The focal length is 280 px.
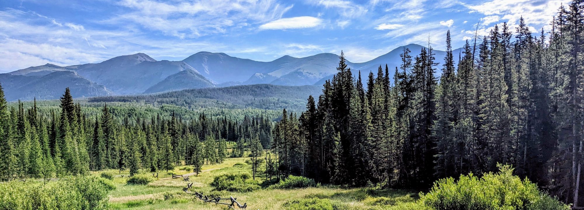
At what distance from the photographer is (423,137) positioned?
38.6 metres

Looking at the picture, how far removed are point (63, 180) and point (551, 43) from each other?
183ft

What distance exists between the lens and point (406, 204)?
18.0 m

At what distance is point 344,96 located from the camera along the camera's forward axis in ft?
159

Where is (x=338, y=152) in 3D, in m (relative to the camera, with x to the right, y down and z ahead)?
(7.44, 7.65, 44.72)

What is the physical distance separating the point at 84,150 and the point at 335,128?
64528mm

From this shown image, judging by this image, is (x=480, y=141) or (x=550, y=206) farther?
(x=480, y=141)

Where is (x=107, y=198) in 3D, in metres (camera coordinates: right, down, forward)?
(-12.22, 6.22, 18.58)

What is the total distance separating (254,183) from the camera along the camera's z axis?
4744 centimetres

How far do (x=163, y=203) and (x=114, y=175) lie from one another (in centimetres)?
4667

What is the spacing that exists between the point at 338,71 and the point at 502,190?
4373 centimetres

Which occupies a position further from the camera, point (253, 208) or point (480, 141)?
point (480, 141)

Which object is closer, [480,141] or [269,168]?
[480,141]

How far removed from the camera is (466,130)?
104 ft

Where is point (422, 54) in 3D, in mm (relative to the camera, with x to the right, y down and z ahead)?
(17817, -6848, 38156)

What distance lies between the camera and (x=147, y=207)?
2641 cm

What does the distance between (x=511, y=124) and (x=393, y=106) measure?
14.0 metres

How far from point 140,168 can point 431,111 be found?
227ft

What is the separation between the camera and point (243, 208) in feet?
79.6

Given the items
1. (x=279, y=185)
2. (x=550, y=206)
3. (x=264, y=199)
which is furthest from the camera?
(x=279, y=185)

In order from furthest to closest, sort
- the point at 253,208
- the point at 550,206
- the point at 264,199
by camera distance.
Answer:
1. the point at 264,199
2. the point at 253,208
3. the point at 550,206

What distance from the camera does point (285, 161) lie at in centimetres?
5644

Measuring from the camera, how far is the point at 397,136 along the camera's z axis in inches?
1583
